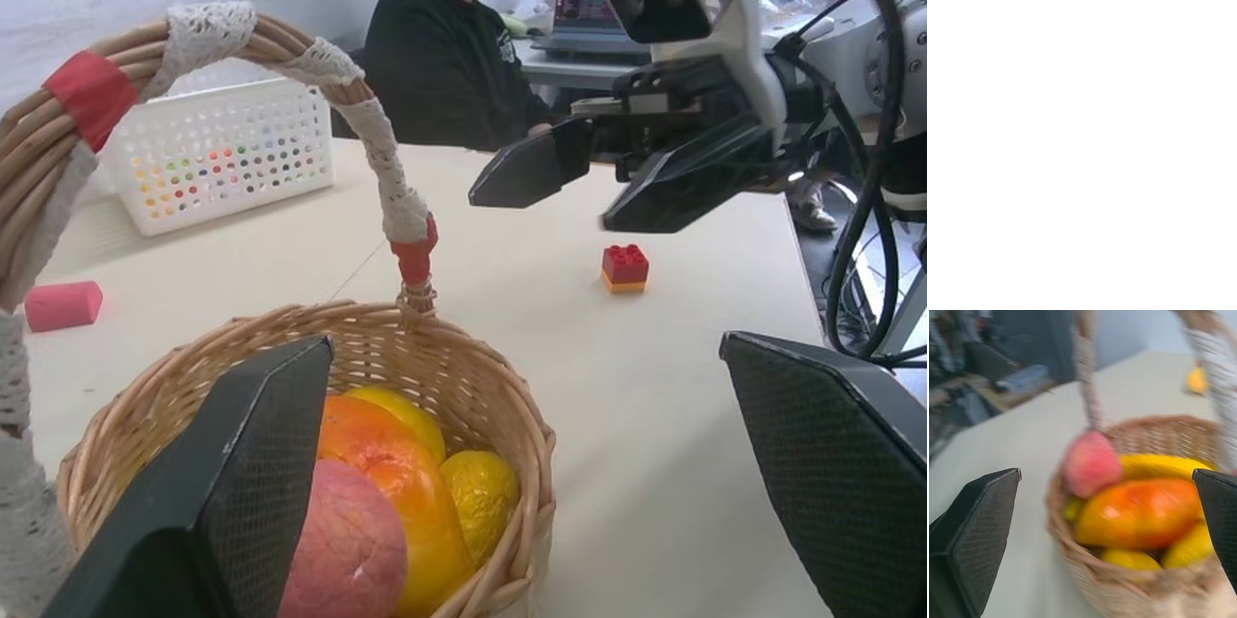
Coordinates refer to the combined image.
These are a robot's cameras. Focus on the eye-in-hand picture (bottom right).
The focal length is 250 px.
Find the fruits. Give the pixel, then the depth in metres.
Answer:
(1138, 512), 0.195 metres

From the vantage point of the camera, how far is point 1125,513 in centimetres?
19.8

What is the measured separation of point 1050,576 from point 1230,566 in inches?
8.54

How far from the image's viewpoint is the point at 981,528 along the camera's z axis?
0.068 meters

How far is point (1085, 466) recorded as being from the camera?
22.2 centimetres

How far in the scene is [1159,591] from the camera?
5.18 inches

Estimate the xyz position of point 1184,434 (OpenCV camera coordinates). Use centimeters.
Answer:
(11.2, -3.2, 27.2)

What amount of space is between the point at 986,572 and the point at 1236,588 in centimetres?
7.2

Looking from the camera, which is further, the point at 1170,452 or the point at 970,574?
the point at 1170,452

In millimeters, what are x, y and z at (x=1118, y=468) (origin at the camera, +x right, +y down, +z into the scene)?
(32, 4, 231)

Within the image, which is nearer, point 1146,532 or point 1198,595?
point 1198,595

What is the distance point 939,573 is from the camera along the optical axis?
5.6 cm

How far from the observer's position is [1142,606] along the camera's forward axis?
14.5cm

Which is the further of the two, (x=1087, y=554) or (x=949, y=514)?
(x=1087, y=554)

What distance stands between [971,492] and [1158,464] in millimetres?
181

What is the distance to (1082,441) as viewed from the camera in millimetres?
236

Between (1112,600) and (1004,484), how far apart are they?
0.119 metres

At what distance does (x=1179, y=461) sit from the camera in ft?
0.730
